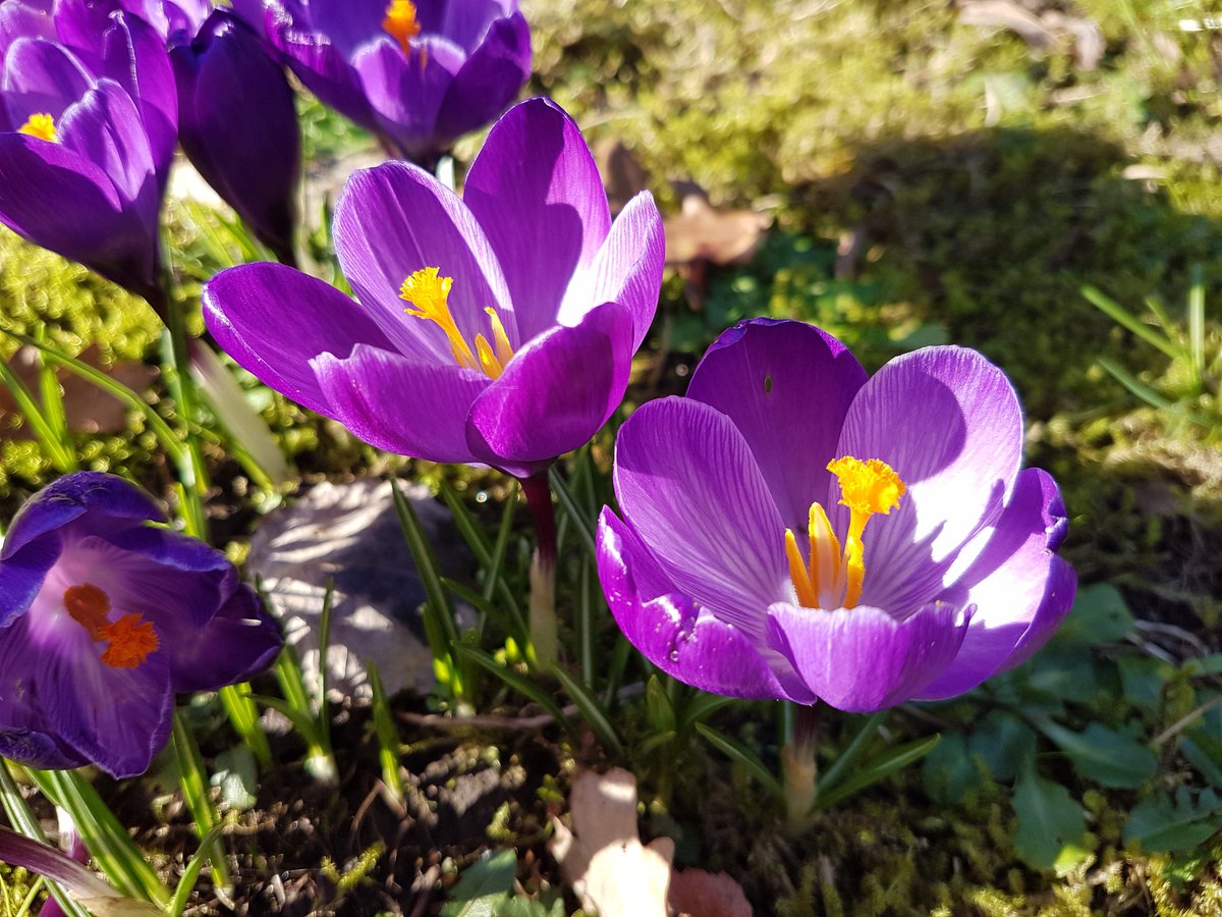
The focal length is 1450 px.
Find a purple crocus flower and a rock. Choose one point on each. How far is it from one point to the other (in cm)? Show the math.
Purple crocus flower: at (833, 526), depth ≈ 23.6 cm
Rock: at (359, 581), depth ≈ 28.9 cm
Difference in the image plane ≈ 8.7 cm
Depth difference = 28.9 − 23.6 = 5.3 cm
Total distance = √(difference in the image plane² + depth difference²) = √(8.7² + 5.3²) = 10.2 cm
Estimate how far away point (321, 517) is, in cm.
30.8
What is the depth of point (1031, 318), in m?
0.363
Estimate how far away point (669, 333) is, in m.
0.351
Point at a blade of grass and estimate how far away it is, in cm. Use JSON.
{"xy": [200, 799], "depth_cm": 24.2}
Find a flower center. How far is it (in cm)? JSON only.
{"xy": [825, 546], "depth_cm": 22.6}
